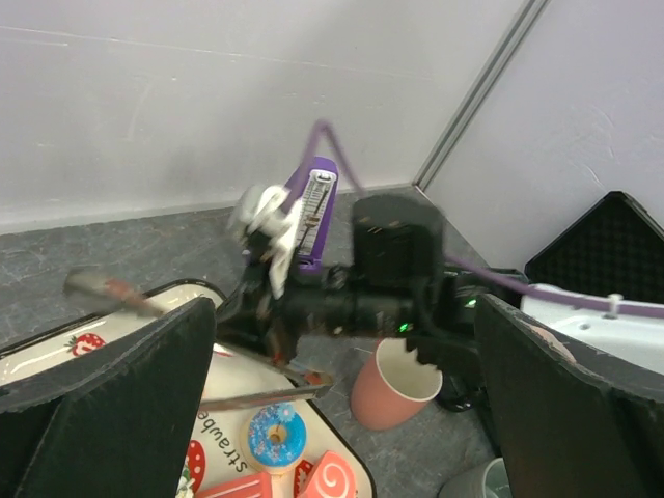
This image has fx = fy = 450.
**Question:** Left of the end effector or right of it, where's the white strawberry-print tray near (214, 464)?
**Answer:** left

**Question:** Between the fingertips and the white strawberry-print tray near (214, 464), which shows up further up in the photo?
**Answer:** the fingertips

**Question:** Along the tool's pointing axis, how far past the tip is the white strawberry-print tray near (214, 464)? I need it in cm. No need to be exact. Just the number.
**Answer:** 4

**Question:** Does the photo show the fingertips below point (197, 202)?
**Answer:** yes

